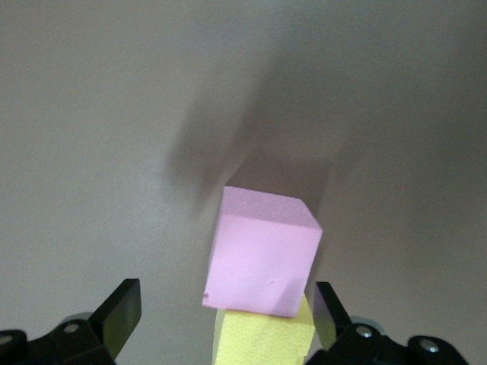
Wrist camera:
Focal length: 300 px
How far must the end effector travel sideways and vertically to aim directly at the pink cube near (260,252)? 1.9 cm to the right / 2.3 cm up.
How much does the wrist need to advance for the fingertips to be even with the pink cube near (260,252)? 1.0 cm.
